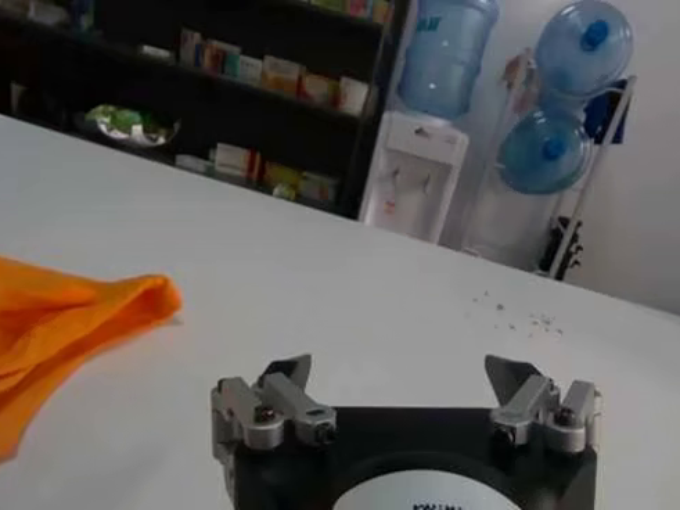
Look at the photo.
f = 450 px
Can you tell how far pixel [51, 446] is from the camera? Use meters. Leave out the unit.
0.244
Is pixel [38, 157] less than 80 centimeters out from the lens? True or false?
True.
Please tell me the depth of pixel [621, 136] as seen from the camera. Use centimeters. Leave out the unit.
140.3
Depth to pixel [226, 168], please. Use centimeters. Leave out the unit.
196.0
